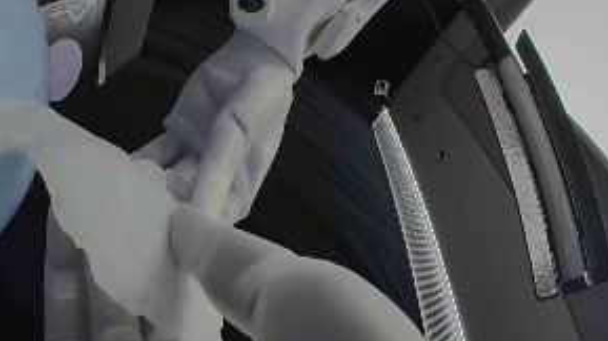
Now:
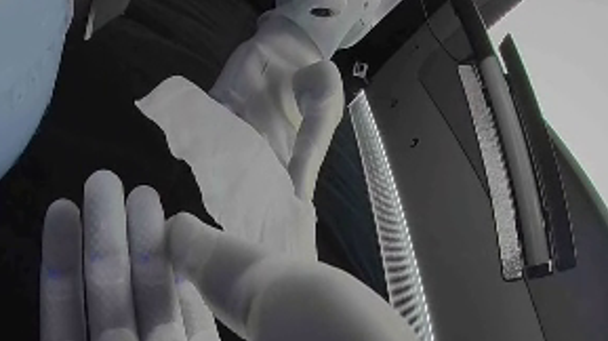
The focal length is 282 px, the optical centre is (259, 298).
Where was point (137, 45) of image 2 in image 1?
[157, 83]
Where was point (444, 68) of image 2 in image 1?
[464, 77]
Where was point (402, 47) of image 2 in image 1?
[422, 60]
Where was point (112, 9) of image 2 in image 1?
[125, 52]
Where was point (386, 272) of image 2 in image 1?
[417, 291]
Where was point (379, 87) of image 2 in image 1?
[401, 103]
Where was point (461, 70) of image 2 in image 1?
[478, 75]
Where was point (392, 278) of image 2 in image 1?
[424, 300]
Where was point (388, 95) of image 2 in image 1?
[410, 111]
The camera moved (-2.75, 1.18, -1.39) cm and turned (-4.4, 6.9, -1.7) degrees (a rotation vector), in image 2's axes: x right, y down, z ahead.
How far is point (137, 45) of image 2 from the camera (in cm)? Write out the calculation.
In image 1: (157, 83)
Lens distortion: too large to triangulate
Depth ~ 92.5 cm
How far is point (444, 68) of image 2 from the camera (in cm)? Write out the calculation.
In image 1: (464, 77)
Lens distortion: too large to triangulate
Depth ~ 158.0 cm
